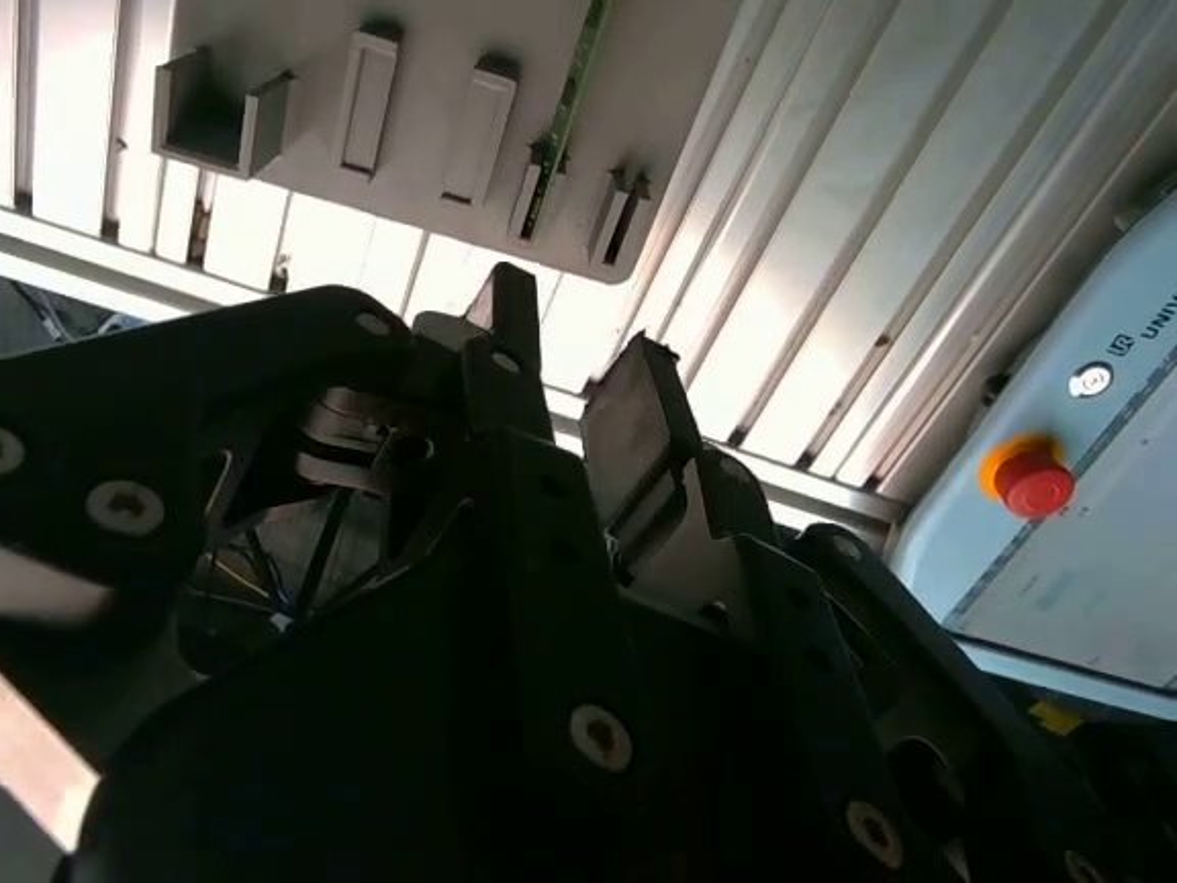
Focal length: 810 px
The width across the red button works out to 3.0 centimeters.
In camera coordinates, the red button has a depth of 34.7 centimeters.
